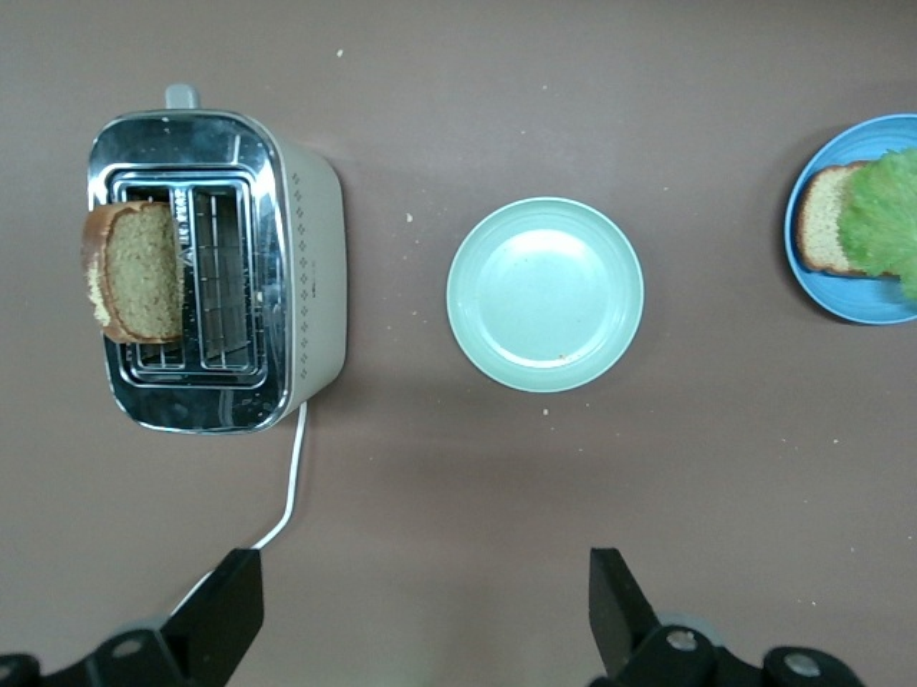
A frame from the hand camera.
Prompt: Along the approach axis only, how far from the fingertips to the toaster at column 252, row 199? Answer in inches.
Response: About 10.2 inches, forward only.

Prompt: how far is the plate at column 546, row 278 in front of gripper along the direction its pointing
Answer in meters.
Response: Roughly 0.425 meters.

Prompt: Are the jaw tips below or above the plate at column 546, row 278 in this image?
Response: In the image, the jaw tips are below the plate at column 546, row 278.

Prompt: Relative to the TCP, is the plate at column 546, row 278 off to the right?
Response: yep

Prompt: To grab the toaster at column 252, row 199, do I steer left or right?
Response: Left, no doubt.

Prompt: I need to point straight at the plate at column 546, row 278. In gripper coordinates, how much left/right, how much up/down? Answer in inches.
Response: The gripper should go 3.8 inches right and 3.9 inches up.

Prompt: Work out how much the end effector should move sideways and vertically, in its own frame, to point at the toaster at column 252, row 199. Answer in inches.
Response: Shift 5.8 inches left and 6.0 inches up.

